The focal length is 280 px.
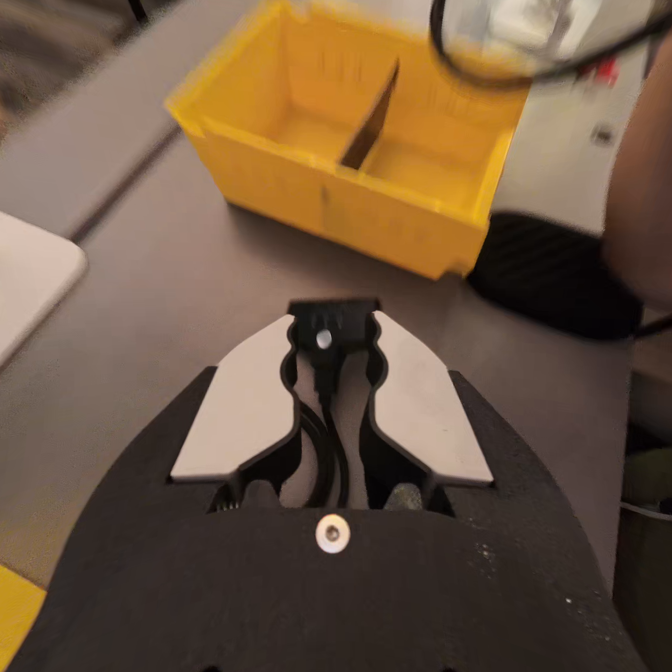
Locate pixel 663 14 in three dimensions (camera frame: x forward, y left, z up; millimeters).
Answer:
(88, -102, 100)

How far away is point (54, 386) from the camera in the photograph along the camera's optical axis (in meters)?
0.25

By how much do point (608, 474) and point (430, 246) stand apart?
0.26 m

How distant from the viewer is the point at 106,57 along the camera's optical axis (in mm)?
1470

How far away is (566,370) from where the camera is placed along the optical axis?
28.2cm

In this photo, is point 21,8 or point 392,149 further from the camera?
point 21,8

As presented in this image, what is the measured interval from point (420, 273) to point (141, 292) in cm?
29.2

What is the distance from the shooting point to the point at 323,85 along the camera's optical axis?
354 mm

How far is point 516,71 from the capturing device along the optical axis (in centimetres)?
28.2

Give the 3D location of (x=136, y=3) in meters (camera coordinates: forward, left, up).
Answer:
(1.275, 0.903, 1.504)

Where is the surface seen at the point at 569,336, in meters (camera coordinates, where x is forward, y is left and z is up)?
(0.294, -0.244, -0.001)

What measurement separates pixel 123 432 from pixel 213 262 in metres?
0.18

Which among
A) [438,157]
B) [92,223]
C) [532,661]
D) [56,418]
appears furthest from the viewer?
[438,157]

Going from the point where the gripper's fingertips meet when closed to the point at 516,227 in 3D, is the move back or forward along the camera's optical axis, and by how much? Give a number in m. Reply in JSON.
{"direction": "forward", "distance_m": 0.170}

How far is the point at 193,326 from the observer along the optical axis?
0.916 ft

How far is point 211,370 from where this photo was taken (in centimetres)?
9.2

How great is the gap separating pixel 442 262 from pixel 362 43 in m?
0.26

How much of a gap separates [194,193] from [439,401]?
1.217 feet

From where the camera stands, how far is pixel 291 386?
0.11 metres

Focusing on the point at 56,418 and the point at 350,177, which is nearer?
the point at 350,177

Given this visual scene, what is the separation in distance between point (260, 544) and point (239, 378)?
0.161 feet

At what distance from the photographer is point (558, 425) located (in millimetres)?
264

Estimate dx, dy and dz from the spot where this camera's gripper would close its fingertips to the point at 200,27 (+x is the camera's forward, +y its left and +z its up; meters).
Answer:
(0.299, 0.211, 0.476)

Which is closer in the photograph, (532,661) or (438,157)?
(532,661)

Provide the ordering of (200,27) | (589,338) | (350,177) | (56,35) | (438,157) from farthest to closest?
(56,35)
(200,27)
(438,157)
(589,338)
(350,177)

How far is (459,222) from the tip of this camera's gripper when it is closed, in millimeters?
144

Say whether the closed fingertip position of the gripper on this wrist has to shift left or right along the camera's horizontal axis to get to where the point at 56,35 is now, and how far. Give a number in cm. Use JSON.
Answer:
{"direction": "left", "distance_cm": 149.7}
